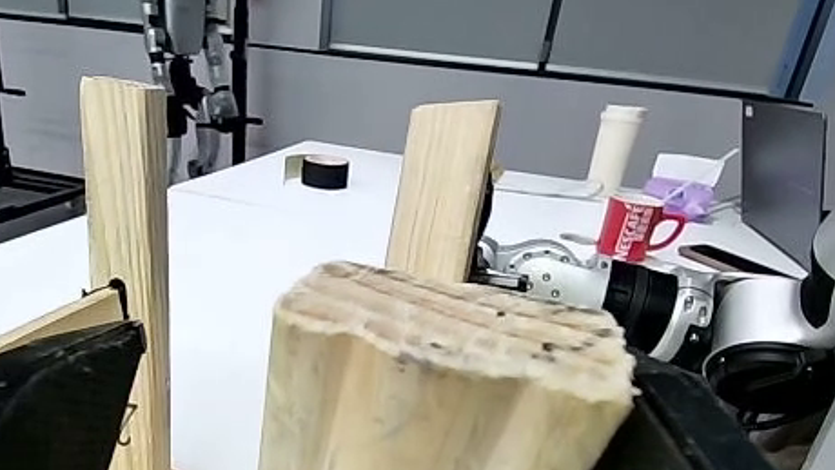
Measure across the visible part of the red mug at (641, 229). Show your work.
True span ≈ 10.5 cm
Endpoints: (604, 220), (675, 238)
Apparent span = √((675 − 604)² + (238 − 220)²) = 73 px
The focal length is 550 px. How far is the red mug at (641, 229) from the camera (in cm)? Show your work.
Distance = focal length × true span / apparent span = 550 × 10.5 / 73 = 79.1 cm
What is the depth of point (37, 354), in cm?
7.3
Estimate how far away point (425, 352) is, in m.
0.07
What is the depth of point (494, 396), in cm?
6.8
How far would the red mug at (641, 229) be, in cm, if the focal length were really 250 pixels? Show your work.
Distance = focal length × true span / apparent span = 250 × 10.5 / 73 = 36.0 cm
